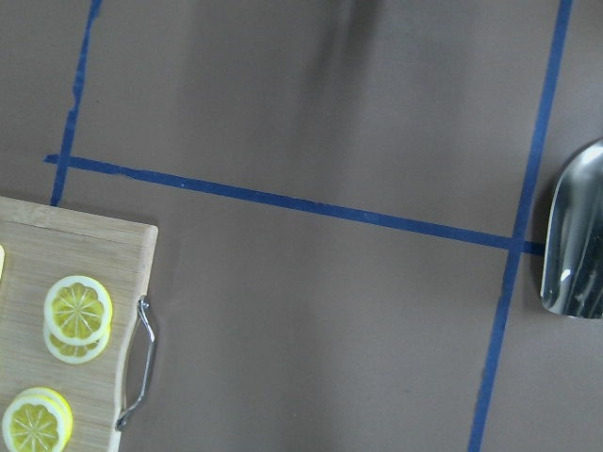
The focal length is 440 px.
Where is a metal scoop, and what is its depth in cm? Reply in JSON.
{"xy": [572, 275], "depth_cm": 34.5}
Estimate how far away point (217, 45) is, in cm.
38.3
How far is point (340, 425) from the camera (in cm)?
37.3
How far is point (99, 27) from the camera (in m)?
0.39
